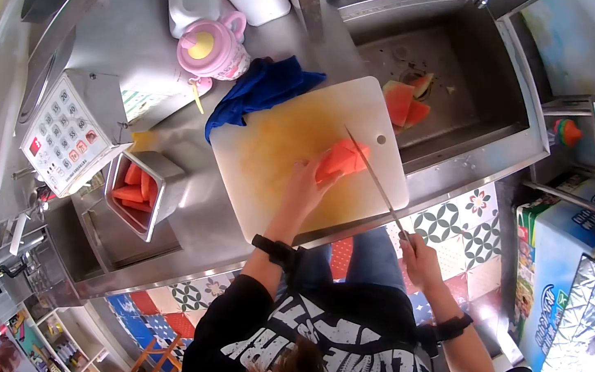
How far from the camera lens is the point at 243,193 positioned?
0.550m

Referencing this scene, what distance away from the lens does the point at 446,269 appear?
140.8cm

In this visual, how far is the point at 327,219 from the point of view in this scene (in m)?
0.509

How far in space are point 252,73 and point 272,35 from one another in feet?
0.446

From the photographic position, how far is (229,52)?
356mm

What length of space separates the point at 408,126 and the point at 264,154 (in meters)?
0.471

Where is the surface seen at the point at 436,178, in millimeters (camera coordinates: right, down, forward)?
(302, -19, 492)

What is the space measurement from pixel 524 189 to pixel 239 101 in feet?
6.373

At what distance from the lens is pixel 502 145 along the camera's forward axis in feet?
1.488

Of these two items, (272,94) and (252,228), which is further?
(252,228)

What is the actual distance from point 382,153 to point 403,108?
0.986ft

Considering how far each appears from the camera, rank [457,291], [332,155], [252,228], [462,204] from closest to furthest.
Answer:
[332,155]
[252,228]
[462,204]
[457,291]

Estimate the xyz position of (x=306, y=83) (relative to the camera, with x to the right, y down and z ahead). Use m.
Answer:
(0.017, -0.213, 0.490)

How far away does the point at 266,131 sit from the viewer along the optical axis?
51.4 centimetres

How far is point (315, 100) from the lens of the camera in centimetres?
48.7

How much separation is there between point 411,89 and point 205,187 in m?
0.679

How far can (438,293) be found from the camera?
0.360m

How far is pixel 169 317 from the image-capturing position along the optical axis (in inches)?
74.99

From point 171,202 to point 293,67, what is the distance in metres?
0.408

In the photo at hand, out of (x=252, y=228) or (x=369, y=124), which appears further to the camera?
(x=252, y=228)

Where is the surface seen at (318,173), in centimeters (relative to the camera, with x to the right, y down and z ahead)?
(3.8, -2.3, 45.1)

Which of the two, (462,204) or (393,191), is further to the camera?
(462,204)

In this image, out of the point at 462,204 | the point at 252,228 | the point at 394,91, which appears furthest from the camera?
the point at 462,204
